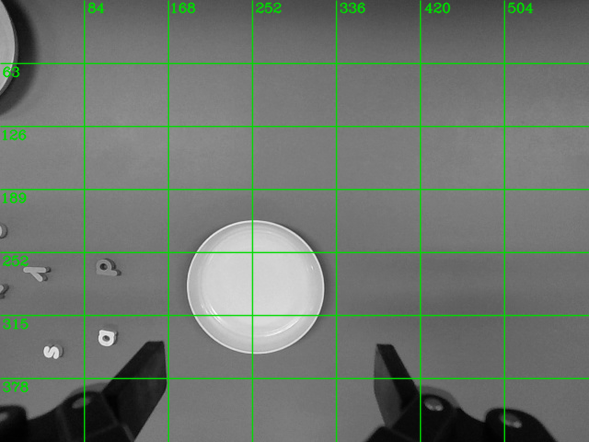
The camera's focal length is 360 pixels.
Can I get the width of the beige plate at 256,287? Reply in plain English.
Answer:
Approximately 20.0 centimeters.
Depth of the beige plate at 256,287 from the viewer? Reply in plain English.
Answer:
53.3 centimeters or so.
